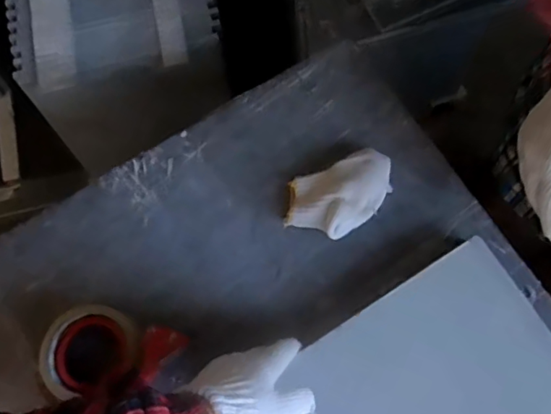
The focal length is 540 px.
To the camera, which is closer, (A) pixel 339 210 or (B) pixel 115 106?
(A) pixel 339 210

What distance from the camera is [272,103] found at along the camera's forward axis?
0.630 m

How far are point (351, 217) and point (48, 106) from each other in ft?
1.754

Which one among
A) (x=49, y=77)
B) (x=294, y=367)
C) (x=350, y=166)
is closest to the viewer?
(x=294, y=367)

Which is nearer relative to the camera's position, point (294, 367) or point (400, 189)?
point (294, 367)

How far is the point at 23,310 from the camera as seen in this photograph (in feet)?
1.847

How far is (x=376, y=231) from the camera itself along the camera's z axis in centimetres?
58.7

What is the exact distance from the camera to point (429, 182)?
2.017ft

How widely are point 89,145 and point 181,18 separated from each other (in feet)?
0.855

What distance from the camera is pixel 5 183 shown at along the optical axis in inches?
42.18

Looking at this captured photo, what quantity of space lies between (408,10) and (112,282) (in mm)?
526

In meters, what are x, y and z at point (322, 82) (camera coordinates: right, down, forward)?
(0.055, -0.145, 0.634)

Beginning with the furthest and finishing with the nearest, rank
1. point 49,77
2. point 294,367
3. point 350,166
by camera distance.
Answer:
1. point 49,77
2. point 350,166
3. point 294,367

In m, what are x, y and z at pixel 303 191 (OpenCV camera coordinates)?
(0.030, -0.017, 0.582)

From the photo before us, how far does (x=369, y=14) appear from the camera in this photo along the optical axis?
0.765m

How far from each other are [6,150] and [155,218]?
26.10 inches

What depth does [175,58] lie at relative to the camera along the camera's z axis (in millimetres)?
795

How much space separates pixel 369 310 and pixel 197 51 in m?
0.469

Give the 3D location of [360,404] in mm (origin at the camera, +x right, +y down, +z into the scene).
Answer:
(81, 188, 518)

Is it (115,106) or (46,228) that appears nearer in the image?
(46,228)

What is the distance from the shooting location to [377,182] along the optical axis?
1.884 feet

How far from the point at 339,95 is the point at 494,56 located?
628 mm

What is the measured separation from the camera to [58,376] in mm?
518
